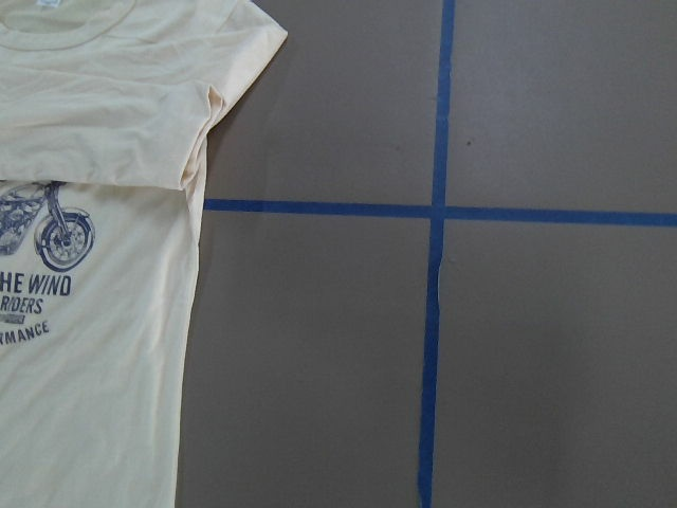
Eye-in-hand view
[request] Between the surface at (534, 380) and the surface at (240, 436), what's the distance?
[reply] About 209 mm
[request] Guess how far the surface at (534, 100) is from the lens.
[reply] About 378 mm
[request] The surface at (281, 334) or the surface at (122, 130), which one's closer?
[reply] The surface at (281, 334)
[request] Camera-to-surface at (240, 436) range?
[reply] About 352 mm
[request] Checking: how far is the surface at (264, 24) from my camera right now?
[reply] About 429 mm
